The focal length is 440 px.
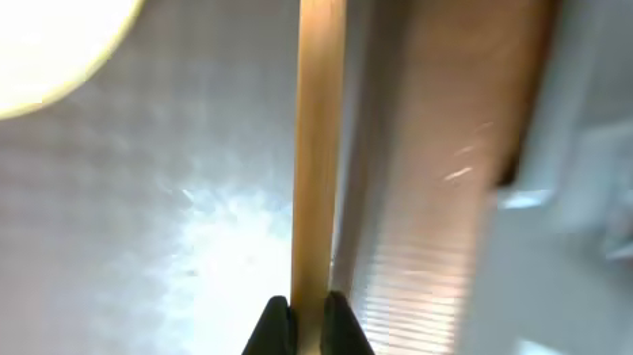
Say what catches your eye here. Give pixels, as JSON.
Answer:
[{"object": "wooden chopstick", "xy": [320, 119]}]

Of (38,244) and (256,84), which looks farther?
(38,244)

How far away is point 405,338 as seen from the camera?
0.206 metres

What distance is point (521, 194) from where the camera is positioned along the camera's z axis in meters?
0.186

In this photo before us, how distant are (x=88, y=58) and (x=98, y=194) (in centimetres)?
6.1

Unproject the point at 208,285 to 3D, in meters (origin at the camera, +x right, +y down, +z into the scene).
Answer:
(-0.051, 0.051, 0.206)

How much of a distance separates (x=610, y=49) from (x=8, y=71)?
24.7cm

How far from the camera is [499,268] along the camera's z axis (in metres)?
0.195

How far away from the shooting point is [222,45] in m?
0.180

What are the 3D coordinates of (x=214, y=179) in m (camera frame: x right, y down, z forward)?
(-0.045, 0.001, 0.193)

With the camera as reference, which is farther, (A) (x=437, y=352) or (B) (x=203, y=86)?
(A) (x=437, y=352)

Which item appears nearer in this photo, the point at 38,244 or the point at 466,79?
the point at 466,79

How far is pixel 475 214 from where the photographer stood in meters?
0.190

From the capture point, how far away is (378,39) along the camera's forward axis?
0.175 meters

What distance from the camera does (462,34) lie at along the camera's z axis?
0.567 ft

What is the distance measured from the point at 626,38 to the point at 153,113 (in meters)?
0.190

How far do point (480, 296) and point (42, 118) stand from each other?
21.1 centimetres

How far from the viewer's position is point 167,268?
0.674ft
